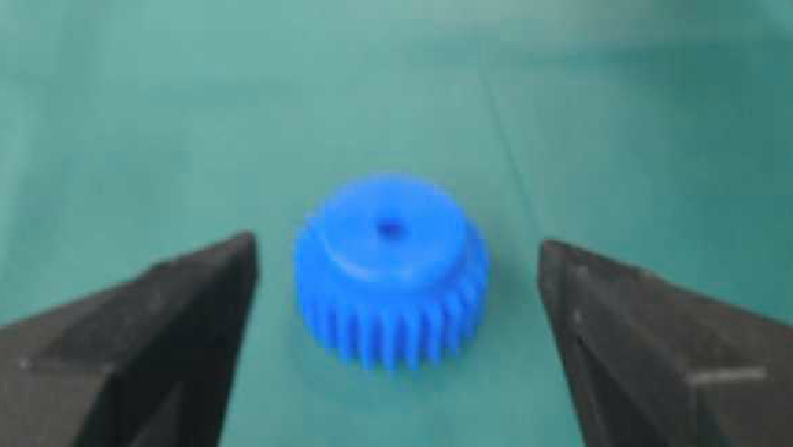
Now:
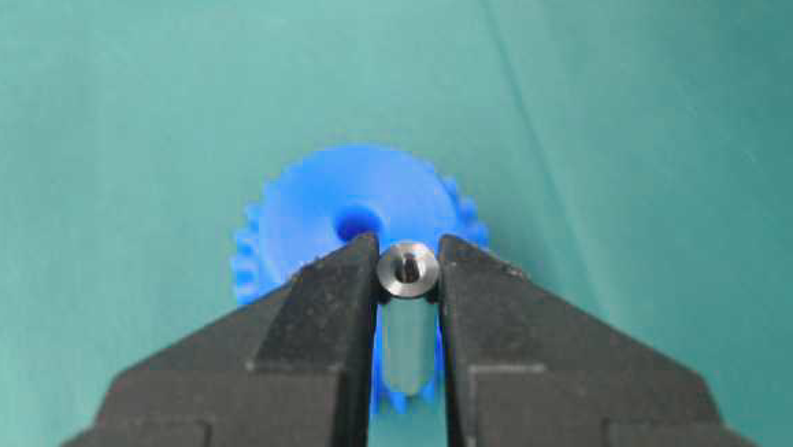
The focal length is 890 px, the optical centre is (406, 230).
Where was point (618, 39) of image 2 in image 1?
[595, 139]
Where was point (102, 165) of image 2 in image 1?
[193, 200]
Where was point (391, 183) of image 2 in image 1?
[417, 204]
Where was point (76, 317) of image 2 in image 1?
hidden
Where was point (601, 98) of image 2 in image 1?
[580, 177]
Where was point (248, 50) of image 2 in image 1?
[309, 130]
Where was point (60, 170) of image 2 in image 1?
[161, 202]
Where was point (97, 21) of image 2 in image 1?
[195, 104]
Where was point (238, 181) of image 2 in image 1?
[297, 217]
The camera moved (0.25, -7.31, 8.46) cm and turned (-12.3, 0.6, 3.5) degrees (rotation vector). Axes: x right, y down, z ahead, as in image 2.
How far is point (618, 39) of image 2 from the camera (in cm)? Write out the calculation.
In image 1: (595, 139)
Lens distortion: small
Without the rotation = (595, 139) rotated by (12.3, -0.6, -3.5) degrees = (582, -73)
Disparity in y = -73 - 39 = -112 px
Pixels from centre = -73 - 230 = -303 px
Depth = (focal length * move down - pixels from centre * move ahead) / disparity = (890 * (-7.31) - (-303) * 8.46) / (-112) = (-6505.9 - (-2563.38)) / (-112) = -3942.52 / (-112) = 35.2 cm
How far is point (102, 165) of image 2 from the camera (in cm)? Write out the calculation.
In image 1: (193, 200)
Lens distortion: small
Without the rotation = (193, 200) rotated by (12.3, -0.6, -3.5) degrees = (169, 18)
Disparity in y = 18 - 165 = -147 px
Pixels from centre = 18 - 230 = -212 px
Depth = (focal length * move down - pixels from centre * move ahead) / disparity = (890 * (-7.31) - (-212) * 8.46) / (-147) = (-6505.9 - (-1793.52)) / (-147) = -4712.38 / (-147) = 32.1 cm
